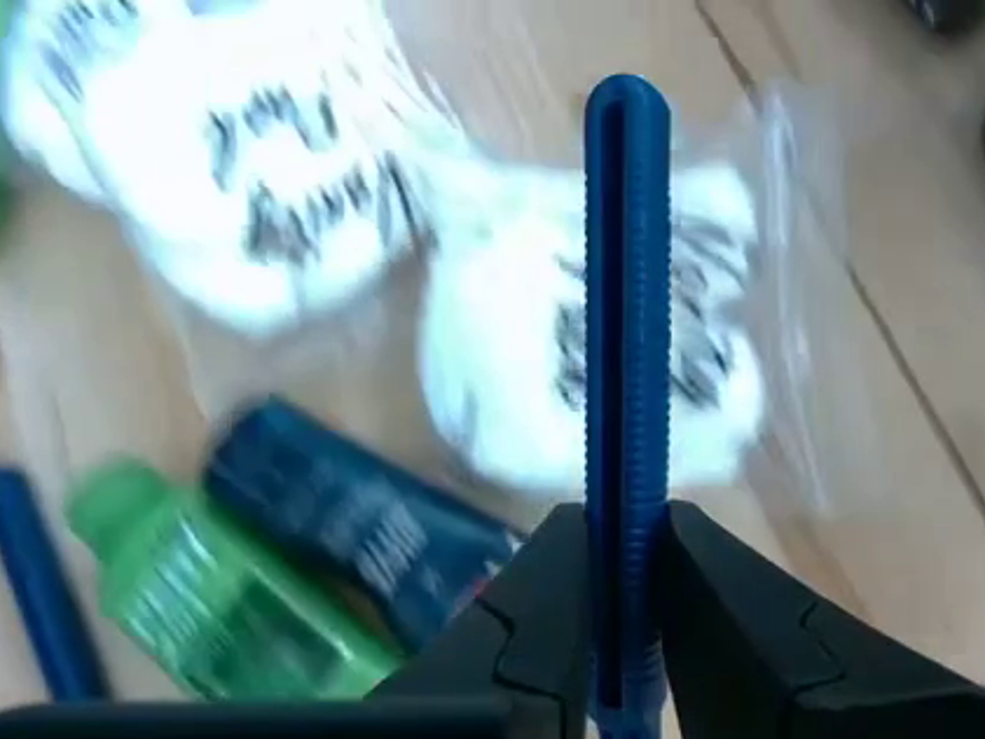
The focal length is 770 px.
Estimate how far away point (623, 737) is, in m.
0.095
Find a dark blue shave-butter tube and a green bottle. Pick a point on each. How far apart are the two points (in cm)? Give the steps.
Dark blue shave-butter tube: at (363, 525), depth ≈ 16.6 cm
Green bottle: at (244, 630), depth ≈ 16.3 cm
Gap in the image plane ≈ 3.3 cm
Depth gap = 16.6 − 16.3 = 0.3 cm
Total distance = √(gap in the image plane² + depth gap²) = √(3.3² + 0.3²) = 3.3 cm
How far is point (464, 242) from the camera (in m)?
0.182
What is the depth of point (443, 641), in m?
0.067
